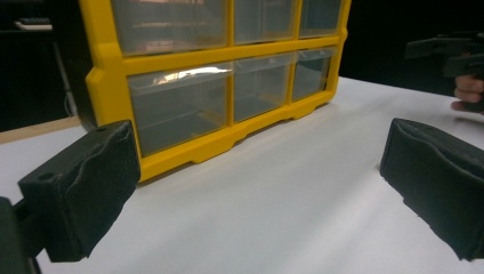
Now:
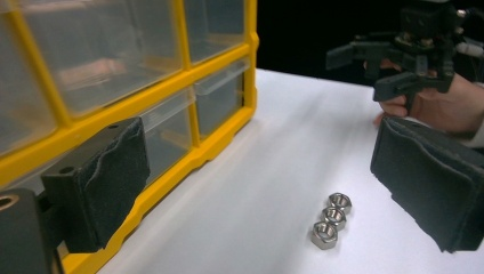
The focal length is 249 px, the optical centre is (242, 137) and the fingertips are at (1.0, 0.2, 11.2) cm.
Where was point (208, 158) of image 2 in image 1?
[294, 115]
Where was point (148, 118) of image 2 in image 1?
[269, 60]
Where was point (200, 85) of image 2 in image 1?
[302, 53]
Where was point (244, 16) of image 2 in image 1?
[339, 14]
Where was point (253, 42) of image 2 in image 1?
[343, 35]
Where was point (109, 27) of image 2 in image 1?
out of view
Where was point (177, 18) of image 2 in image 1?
[297, 1]
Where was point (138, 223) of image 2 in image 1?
[245, 136]
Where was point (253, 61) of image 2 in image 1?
[340, 50]
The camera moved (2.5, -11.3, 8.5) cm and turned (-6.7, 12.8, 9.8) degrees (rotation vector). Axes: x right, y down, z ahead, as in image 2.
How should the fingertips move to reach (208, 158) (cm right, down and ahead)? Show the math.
In image 1: (294, 115)
Lens distortion: small
Corrected for the turn = (294, 115) rotated by (6.7, -12.8, -9.8) degrees = (231, 82)
Shift in y = 82 − 158 = -76 px
Pixels from centre = 82 − 137 = -55 px
Depth = (focal length × move down − pixels from centre × move ahead) / shift = (249 × (-11.3) − (-55) × 8.5) / (-76) = (-2813.7 − (-467.5)) / (-76) = -2346.2 / (-76) = 30.9 cm
Right of the camera = (x − centre x) × depth / focal length = (208 − 242) × 30.9 / 249 = -4.2 cm
Down from the camera = (y − centre y) × depth / focal length = (158 − 137) × 30.9 / 249 = 2.6 cm
Offset = (right, down, depth) − fingertips = (-4.2, 2.6, 30.9) − (1.0, 0.2, 11.2) = (-5.2, 2.4, 19.7) cm
Between the fingers? no
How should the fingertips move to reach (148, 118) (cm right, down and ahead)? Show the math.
In image 1: (269, 60)
Lens distortion: small
Corrected for the turn = (269, 60) rotated by (6.7, -12.8, -9.8) degrees = (196, 27)
Shift in y = 27 − 118 = -91 px
Pixels from centre = 27 − 137 = -110 px
Depth = (focal length × move down − pixels from centre × move ahead) / shift = (249 × (-11.3) − (-110) × 8.5) / (-91) = (-2813.7 − (-935)) / (-91) = -1878.7 / (-91) = 20.6 cm
Right of the camera = (x − centre x) × depth / focal length = (148 − 242) × 20.6 / 249 = -7.8 cm
Down from the camera = (y − centre y) × depth / focal length = (118 − 137) × 20.6 / 249 = -1.6 cm
Offset = (right, down, depth) − fingertips = (-7.8, -1.6, 20.6) − (1.0, 0.2, 11.2) = (-8.8, -1.8, 9.4) cm
Between the fingers? no
